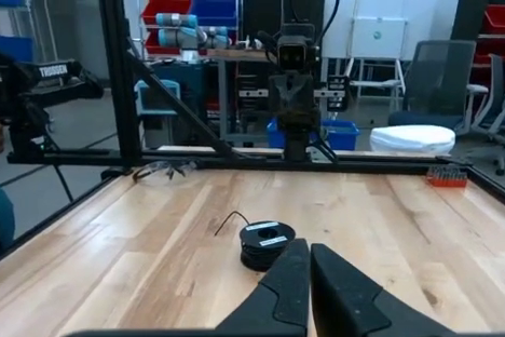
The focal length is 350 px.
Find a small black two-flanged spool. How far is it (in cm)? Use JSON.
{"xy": [267, 237], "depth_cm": 43.3}
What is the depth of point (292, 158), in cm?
75.6
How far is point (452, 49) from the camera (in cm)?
274.5
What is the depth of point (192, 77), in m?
2.446
